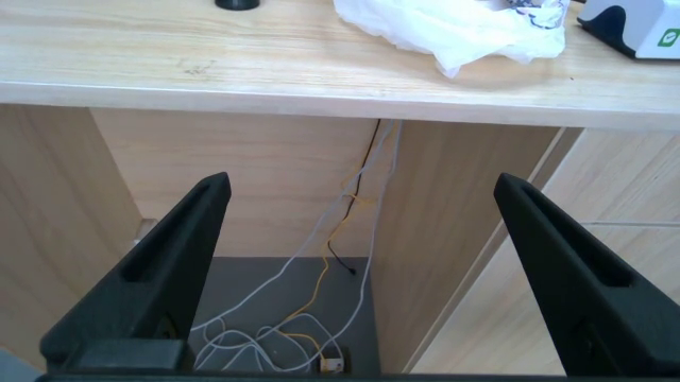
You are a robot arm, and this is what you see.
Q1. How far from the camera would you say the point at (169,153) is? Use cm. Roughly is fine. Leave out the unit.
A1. 89

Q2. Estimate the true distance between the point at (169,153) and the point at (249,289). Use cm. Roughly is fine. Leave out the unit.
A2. 51

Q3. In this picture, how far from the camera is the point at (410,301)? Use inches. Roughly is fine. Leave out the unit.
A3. 31

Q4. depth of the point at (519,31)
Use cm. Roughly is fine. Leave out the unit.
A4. 30

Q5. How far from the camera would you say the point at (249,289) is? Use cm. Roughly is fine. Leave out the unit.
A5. 115

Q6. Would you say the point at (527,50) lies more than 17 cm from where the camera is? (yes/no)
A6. yes

